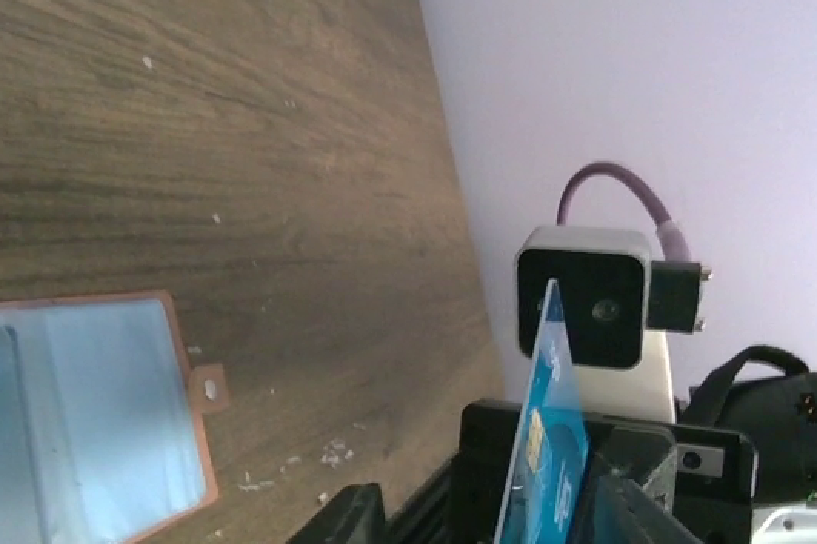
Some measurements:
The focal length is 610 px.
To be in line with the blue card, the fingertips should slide 1.2cm right.
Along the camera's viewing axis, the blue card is 12.0cm out.
